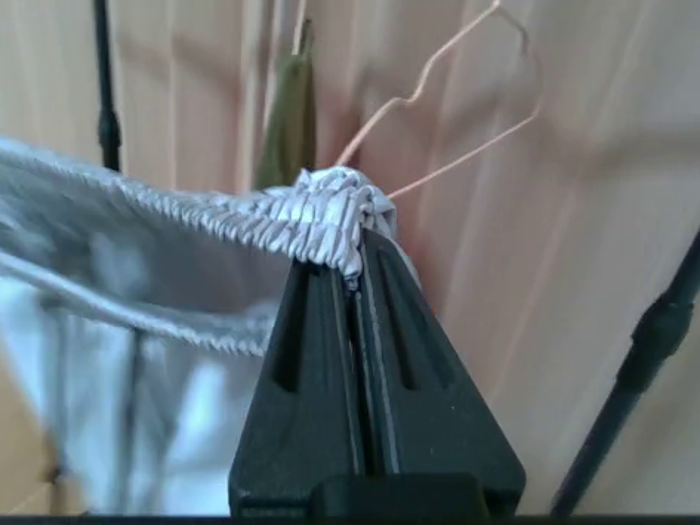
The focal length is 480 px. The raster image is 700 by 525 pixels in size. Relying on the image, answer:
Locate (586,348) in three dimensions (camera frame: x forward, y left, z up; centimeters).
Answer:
(70.0, -33.2, -12.0)

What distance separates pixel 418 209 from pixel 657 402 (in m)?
0.434

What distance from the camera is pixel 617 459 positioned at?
776 millimetres

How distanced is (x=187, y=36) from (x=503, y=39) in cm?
45.9

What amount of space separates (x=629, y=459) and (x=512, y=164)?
1.637 ft

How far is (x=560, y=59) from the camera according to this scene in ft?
1.855

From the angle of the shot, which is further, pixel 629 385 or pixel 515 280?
pixel 515 280

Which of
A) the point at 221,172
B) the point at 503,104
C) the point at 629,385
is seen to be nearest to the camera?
the point at 629,385

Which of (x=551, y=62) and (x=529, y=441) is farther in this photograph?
(x=529, y=441)

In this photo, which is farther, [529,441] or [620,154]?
[529,441]

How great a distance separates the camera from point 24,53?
0.897 meters

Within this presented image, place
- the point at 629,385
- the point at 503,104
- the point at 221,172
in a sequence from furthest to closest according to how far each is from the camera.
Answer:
the point at 221,172 > the point at 503,104 > the point at 629,385

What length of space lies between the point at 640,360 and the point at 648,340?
0.066ft

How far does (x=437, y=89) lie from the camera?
63.0 cm

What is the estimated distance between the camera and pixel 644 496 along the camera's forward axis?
0.784 meters

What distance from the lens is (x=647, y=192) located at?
591 millimetres

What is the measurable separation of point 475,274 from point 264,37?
0.465 metres

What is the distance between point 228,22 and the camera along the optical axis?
27.49 inches

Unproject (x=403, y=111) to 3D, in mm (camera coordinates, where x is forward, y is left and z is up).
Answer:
(660, -72, 206)

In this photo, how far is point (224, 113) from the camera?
2.536ft

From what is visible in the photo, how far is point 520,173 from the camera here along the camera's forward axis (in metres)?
0.636

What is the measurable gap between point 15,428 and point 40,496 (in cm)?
21.8

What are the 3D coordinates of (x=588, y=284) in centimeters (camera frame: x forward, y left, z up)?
(66.1, -31.5, -2.9)
